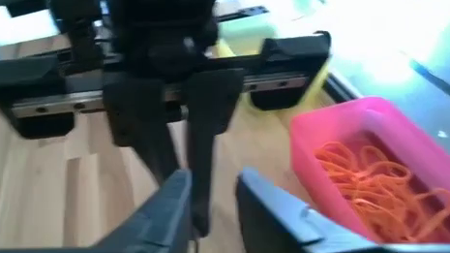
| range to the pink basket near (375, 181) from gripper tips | 30.4 centimeters |
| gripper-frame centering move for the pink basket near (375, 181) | right by 19.3 centimeters; down by 11.8 centimeters |
